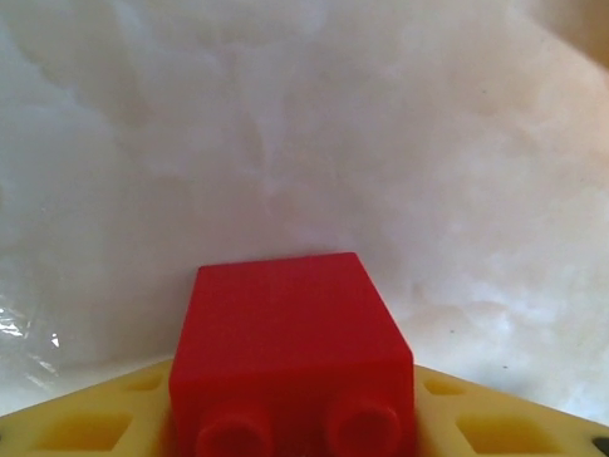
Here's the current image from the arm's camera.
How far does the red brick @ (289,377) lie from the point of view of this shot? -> That's 0.067m.
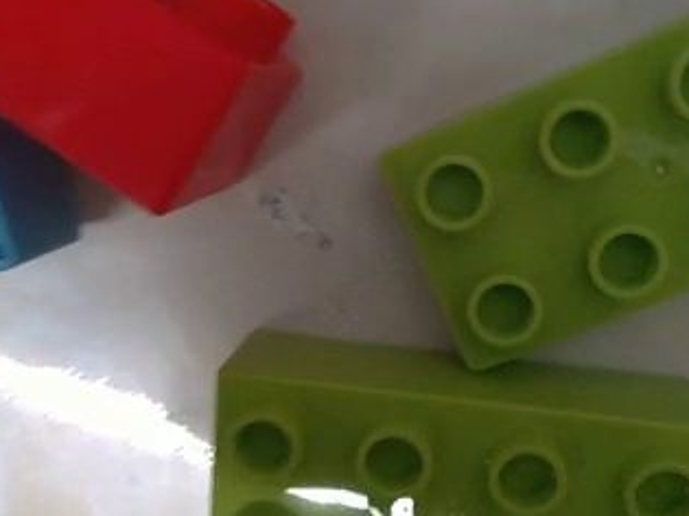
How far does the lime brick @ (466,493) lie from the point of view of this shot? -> That's 0.107m.
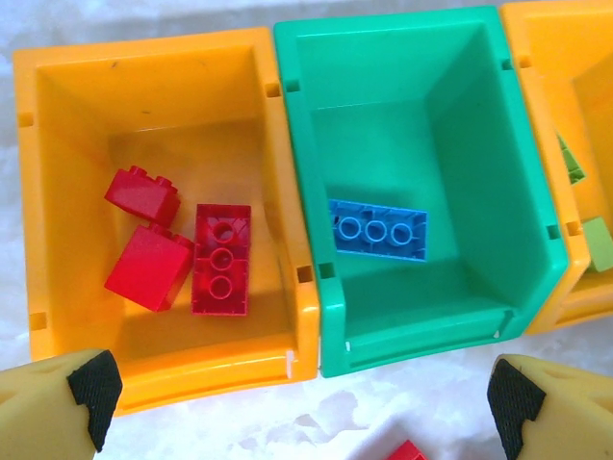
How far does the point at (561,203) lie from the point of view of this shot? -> That's 0.185m.
